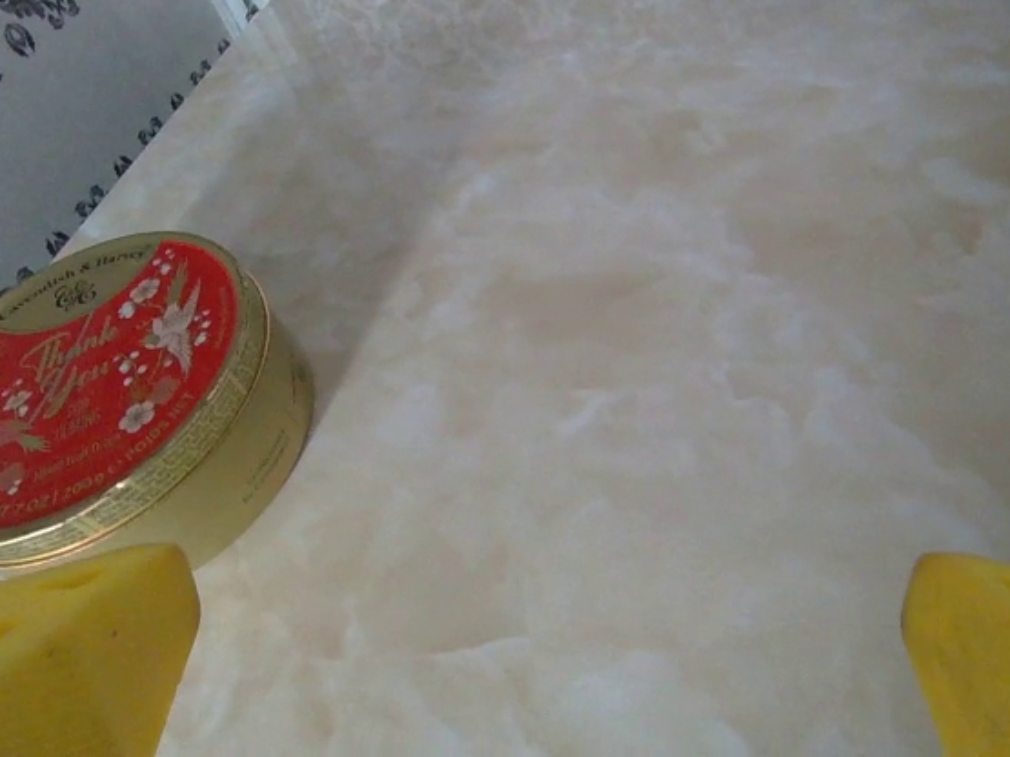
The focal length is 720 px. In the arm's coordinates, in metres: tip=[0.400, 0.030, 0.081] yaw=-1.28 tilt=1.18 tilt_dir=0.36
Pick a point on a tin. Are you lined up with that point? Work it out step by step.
Tin: pixel (117, 393)
Spot straight below the gripper: (599, 715)
Error right in the picture ≈ -0.113 m
Error up in the picture ≈ 0.065 m
Picture right, in the arm's axes = (cos(yaw), sin(yaw)) = (cos(-1.28), sin(-1.28)) = (0.287, -0.958)
Picture up, in the arm's axes = (-sin(yaw), cos(yaw)) = (0.958, 0.287)
Move = error right · picture right + error up · picture up = -0.113 · (0.287, -0.958) + 0.065 · (0.958, 0.287) = (0.030, 0.127) m
Target = tip + move = (0.400, 0.030) + (0.030, 0.127) = (0.430, 0.157) m
Length of the move = √(0.030² + 0.127²) = 0.130 m
Lined up (within 0.02 m)? 0.130 ≥ 0.02, so no
